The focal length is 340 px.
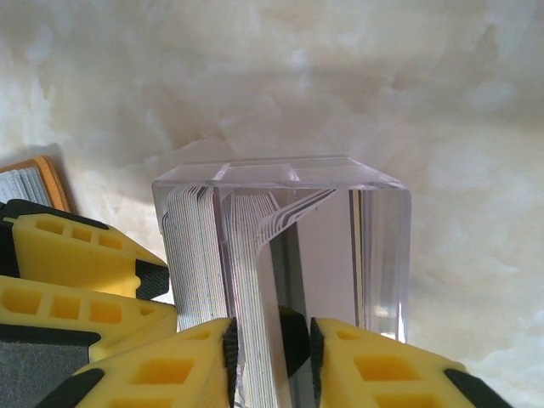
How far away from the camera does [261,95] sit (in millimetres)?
162

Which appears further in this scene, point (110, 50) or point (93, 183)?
point (93, 183)

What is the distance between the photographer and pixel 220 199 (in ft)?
0.394

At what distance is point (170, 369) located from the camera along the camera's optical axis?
0.233ft

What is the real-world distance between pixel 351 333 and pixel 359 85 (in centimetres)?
11.0

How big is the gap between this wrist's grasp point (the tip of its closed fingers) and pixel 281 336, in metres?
0.018

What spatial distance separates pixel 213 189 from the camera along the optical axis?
121mm

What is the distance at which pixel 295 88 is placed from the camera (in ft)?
0.513

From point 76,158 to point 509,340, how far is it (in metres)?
0.258

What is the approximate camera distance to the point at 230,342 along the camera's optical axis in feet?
0.285

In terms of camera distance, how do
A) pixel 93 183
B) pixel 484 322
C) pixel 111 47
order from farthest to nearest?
pixel 93 183 → pixel 111 47 → pixel 484 322

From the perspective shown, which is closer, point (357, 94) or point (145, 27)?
point (357, 94)

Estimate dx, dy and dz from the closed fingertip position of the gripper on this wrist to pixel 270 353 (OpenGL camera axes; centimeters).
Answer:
(-0.1, -1.3, -1.7)

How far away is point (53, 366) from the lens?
0.294 ft

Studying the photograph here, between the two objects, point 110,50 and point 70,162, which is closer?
point 110,50

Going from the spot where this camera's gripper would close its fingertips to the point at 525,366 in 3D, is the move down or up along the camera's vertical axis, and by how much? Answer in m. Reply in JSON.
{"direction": "down", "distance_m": 0.039}

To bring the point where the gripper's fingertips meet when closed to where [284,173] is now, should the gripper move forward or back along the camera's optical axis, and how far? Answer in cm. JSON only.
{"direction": "forward", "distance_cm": 4.2}

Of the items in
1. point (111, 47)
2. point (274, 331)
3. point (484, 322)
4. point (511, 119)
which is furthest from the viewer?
point (111, 47)

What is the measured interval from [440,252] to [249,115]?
4.43 inches

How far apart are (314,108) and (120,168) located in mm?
121

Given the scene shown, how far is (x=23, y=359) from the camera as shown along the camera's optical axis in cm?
8.5

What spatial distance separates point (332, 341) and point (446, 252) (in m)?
0.104

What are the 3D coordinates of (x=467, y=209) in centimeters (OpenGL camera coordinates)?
(8.6, -0.1, -14.6)

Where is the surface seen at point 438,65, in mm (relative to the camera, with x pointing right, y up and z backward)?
(68, 58, -136)

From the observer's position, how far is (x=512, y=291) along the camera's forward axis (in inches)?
5.86

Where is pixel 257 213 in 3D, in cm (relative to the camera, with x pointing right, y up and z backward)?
(-0.5, -0.2, -11.3)

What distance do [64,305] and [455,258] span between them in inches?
6.20
